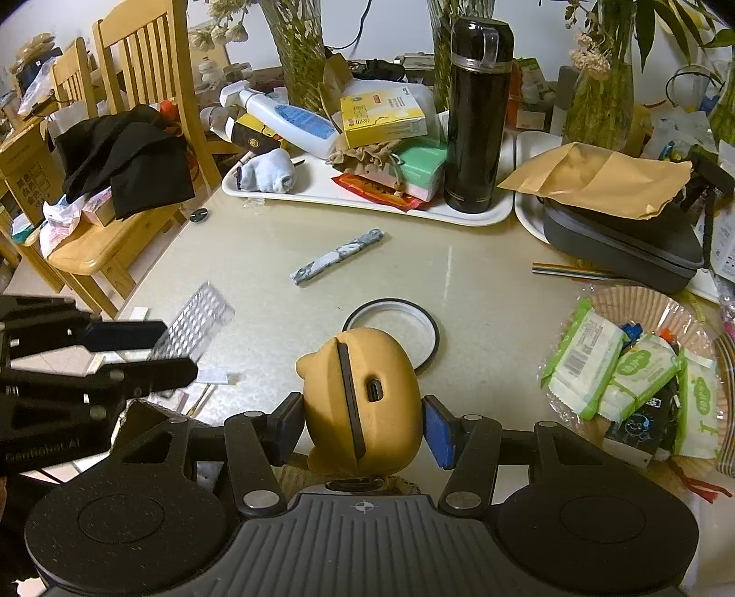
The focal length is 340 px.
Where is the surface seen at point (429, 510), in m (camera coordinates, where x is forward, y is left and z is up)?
(0.053, -0.012, -0.034)

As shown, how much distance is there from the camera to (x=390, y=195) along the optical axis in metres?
0.41

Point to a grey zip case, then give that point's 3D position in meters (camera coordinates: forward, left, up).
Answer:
(620,234), at (0.262, -0.252, 0.083)

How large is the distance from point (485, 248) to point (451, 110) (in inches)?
6.33

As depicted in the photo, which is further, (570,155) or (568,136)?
(568,136)

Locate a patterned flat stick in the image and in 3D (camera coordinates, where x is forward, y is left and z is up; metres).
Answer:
(337,257), at (0.370, 0.028, 0.066)

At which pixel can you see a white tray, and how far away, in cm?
(325, 193), 44.5 cm

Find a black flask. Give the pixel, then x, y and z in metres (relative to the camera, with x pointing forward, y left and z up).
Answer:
(475,115), at (0.294, -0.114, 0.208)

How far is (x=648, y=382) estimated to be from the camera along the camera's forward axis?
207 millimetres

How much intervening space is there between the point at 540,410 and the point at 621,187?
22.0 centimetres

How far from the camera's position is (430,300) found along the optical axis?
1.112ft

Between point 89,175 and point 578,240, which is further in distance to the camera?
point 89,175

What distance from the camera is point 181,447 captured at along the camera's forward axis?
0.07 m

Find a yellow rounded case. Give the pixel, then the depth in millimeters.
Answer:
(362, 404), 127 millimeters

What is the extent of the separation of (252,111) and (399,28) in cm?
60.9

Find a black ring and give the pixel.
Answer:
(392, 331)

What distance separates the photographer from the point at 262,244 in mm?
411

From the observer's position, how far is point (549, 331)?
0.998 feet

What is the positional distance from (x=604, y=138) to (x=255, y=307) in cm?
52.4

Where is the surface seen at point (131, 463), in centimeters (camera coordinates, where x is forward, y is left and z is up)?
(6.0, 5.2, -3.2)

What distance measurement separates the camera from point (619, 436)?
20.5 centimetres

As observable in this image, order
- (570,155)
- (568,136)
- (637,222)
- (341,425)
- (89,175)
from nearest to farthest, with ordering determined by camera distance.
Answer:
(341,425), (637,222), (570,155), (568,136), (89,175)

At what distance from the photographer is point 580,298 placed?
31.9 centimetres
